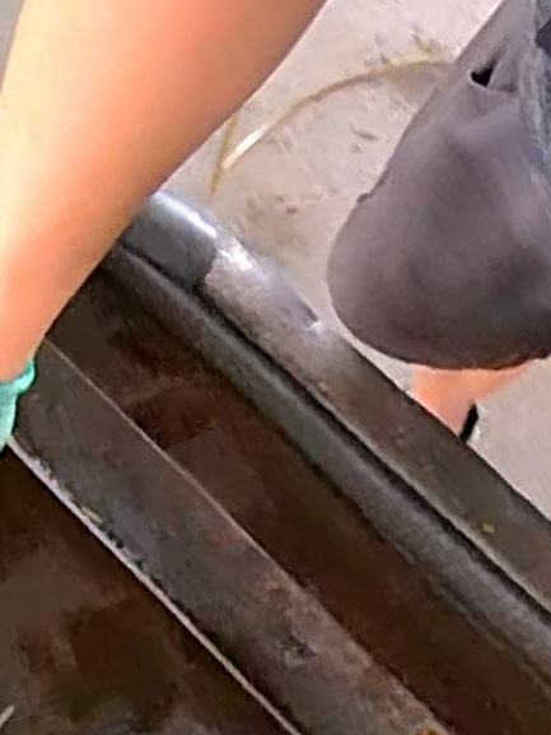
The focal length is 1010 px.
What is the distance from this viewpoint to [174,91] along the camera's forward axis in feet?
1.035

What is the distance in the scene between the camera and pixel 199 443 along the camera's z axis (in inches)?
25.56

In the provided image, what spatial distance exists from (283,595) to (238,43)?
0.854 feet

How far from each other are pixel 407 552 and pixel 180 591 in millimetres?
160

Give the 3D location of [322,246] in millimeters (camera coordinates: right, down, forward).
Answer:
(64, -170, 1414)

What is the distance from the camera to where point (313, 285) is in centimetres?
140.1

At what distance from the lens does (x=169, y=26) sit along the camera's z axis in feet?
0.966

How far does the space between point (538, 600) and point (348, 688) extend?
0.098 metres

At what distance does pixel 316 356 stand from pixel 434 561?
0.142m

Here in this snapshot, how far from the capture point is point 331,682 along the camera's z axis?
1.523 feet

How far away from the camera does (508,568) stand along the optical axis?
1.620 ft

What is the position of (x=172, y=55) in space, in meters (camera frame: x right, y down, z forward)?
(-0.032, -0.097, 0.303)

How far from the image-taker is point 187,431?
646 millimetres

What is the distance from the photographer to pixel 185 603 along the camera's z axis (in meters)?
0.465

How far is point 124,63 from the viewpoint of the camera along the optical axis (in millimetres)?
299

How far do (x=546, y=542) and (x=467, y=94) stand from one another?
0.248 meters

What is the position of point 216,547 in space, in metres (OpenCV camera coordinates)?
(-0.028, 0.081, 0.478)
